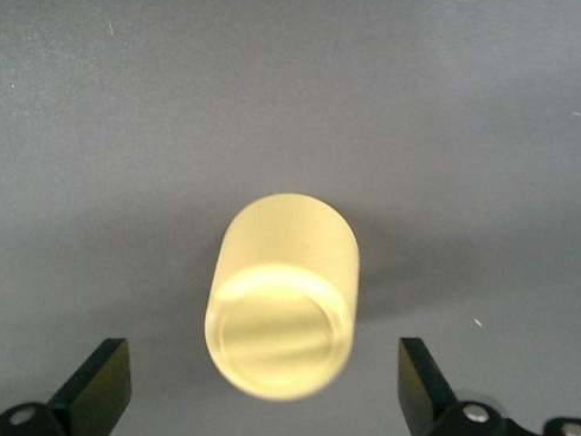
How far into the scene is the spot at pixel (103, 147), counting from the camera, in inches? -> 9.4 inches.
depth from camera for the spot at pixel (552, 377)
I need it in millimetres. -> 268 millimetres.
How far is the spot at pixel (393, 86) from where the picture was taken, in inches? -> 9.0 inches.
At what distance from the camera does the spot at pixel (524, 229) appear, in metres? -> 0.246 metres.
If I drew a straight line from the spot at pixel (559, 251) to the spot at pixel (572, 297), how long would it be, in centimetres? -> 2.9 centimetres.
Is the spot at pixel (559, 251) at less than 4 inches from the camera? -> No.
